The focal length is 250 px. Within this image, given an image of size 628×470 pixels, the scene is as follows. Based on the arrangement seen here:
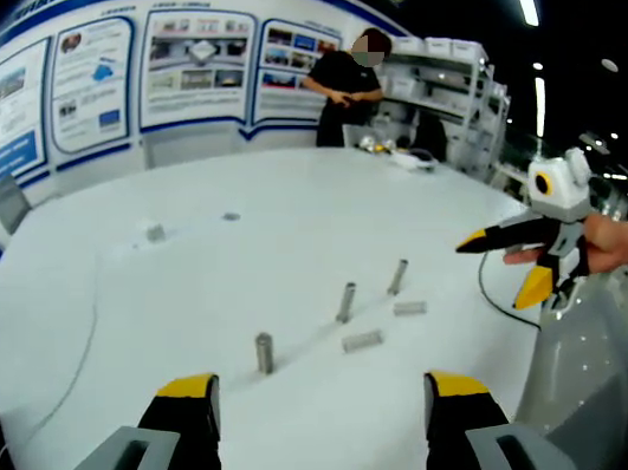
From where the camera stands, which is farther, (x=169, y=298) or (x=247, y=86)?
(x=247, y=86)

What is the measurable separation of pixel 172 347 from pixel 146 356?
0.035 metres

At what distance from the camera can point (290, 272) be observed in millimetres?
379

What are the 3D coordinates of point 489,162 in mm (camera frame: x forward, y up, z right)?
(2625, 1020, 2277)

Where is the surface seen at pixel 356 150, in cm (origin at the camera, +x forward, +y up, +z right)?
(143.5, 51.0, 25.1)

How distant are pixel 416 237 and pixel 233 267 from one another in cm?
39.2

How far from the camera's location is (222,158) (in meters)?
0.955

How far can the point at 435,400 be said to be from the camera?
7.0 centimetres

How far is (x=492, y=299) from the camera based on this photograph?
0.368 m

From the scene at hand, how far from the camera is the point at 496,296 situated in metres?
0.374

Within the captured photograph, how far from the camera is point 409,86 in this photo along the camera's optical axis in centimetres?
222.7

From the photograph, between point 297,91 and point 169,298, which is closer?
point 169,298

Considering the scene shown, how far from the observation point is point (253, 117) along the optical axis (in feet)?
7.014

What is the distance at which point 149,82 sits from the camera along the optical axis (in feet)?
4.450

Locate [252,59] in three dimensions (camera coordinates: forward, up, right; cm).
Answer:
(180.3, 158.8, -54.7)

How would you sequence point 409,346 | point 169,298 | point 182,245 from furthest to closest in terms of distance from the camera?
1. point 182,245
2. point 169,298
3. point 409,346

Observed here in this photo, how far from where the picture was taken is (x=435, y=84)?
10.120 ft

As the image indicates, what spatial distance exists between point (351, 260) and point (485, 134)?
341.4 cm

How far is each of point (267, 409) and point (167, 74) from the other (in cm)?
219.3

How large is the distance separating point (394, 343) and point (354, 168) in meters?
0.842

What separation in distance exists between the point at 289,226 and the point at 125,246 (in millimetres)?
332

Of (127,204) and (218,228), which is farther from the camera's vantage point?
(127,204)

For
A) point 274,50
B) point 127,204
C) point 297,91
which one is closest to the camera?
point 127,204
